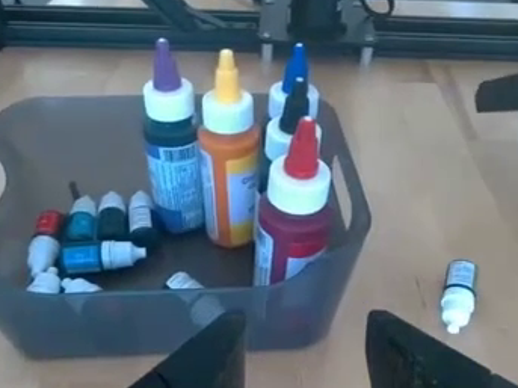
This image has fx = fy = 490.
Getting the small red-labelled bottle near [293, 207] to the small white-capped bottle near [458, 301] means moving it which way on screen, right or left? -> right
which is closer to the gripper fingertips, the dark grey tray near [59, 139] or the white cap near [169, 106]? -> white cap
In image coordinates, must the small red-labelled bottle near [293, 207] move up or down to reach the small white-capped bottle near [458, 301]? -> down
